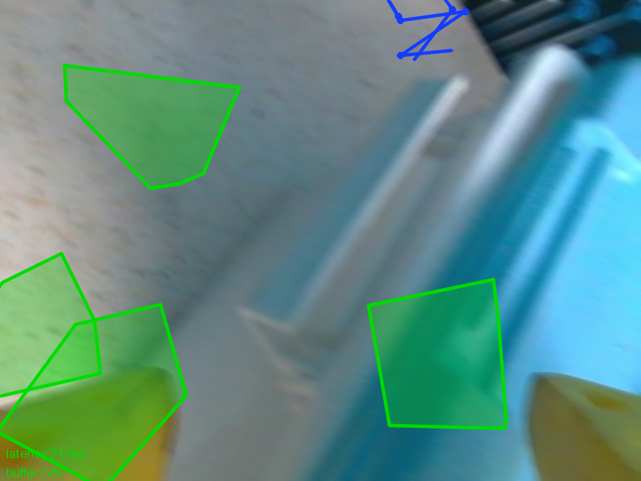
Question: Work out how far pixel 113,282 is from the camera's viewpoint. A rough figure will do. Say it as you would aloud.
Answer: Twenty-five centimetres

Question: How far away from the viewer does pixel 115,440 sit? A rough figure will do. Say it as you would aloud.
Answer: Eight centimetres

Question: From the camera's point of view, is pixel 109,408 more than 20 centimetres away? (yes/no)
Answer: No

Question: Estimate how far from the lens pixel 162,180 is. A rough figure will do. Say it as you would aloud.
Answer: Twenty-seven centimetres

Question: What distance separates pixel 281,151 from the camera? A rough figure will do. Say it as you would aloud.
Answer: Thirty-one centimetres

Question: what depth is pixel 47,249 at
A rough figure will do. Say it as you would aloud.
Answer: Twenty-three centimetres

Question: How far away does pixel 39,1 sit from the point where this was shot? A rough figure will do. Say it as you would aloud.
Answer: Twenty-three centimetres

